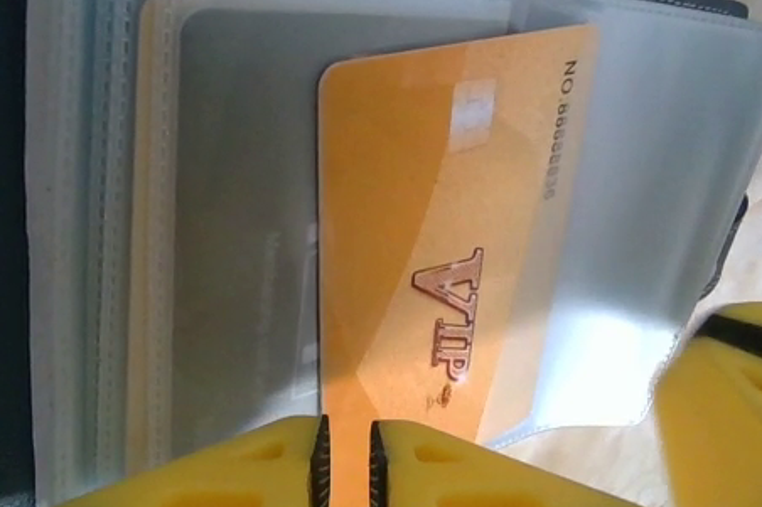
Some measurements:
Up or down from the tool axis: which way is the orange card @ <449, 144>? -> Move the gripper up.
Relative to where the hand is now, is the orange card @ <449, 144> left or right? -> I'd say right.
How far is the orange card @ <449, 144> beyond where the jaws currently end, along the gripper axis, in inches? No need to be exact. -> Still 1 inch.
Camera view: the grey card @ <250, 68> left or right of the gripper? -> Pretty sure it's left.
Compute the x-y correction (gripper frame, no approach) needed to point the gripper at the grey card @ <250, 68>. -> It's 0.012 m to the left and 0.052 m up in the gripper's frame.
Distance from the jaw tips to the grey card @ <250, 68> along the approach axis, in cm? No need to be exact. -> The grey card @ <250, 68>: 1 centimetre.
